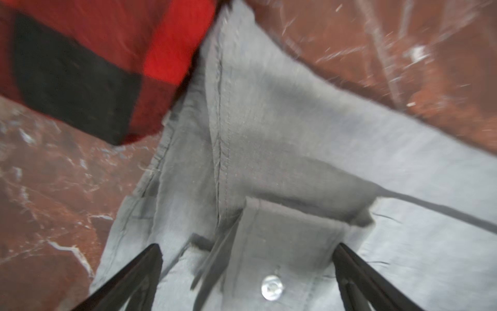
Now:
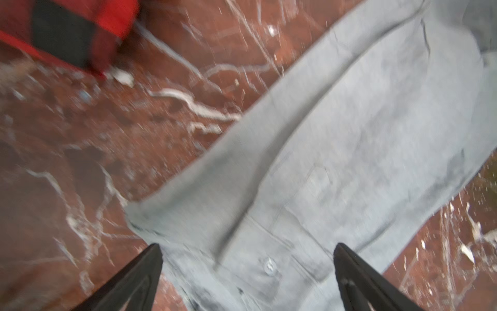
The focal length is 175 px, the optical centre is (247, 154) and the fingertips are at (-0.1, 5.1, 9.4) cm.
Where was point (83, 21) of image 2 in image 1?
[118, 74]
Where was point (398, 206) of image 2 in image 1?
out of view
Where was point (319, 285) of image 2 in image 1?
out of view
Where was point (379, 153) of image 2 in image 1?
out of view
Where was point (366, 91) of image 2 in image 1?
out of view
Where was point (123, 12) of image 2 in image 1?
[189, 34]
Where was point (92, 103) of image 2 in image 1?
[126, 158]
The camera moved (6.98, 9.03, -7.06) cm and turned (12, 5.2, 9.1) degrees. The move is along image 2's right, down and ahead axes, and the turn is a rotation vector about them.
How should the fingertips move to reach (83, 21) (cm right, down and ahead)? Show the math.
Match in image 1: (118, 74)
Lens distortion: small
Corrected for the turn = (118, 74) rotated by (-12, -5.2, -9.1) degrees = (92, 133)
Shift in y = 133 - 21 = 112 px
Pixels from centre = 133 - 154 = -21 px
Depth = (focal length · move down - pixels from centre · move ahead) / shift = (175 · 9.03 - (-21) · (-7.06)) / 112 = (1580.25 - 148.26) / 112 = 1431.99 / 112 = 12.8 cm
Right of the camera ≈ -12.1 cm
Down from the camera ≈ -9.2 cm
From the fingertips = (right, down, depth) - fingertips = (-12.1, -9.2, 12.8) - (-0.1, 5.1, 9.4) = (-12.0, -14.3, 3.4) cm
Between the fingers? no
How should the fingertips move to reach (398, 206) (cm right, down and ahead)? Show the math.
Match in image 1: out of view, so can't triangulate
Depth ≈ 21.8 cm
Right of the camera ≈ 18.9 cm
Down from the camera ≈ 6.0 cm
From the fingertips = (right, down, depth) - fingertips = (18.9, 6.0, 21.8) - (-0.1, 5.1, 9.4) = (19.0, 0.9, 12.4) cm
Between the fingers? no
